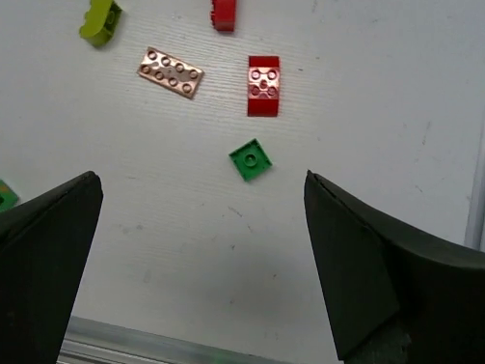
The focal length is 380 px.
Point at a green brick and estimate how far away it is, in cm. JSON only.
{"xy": [250, 159], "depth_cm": 38.0}
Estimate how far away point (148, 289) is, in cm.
39.5
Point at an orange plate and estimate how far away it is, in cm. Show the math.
Position in the image: (170, 72)
Opposite edges: (142, 60), (197, 85)
Span in pixels = sqrt((197 - 142)^2 + (85 - 60)^2) = 60 px
Physical span ≈ 6.4 cm
Depth = focal length * physical span / span in pixels = 380 * 6.4 / 60 = 40.5 cm
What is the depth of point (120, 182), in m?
0.401
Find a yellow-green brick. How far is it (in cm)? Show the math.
Position in the image: (100, 20)
Opposite edges: (85, 15), (116, 27)
Span in pixels = sqrt((116 - 85)^2 + (27 - 15)^2) = 33 px
Physical span ≈ 3.5 cm
Depth = focal length * physical span / span in pixels = 380 * 3.5 / 33 = 40.3 cm
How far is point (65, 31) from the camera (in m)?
0.411
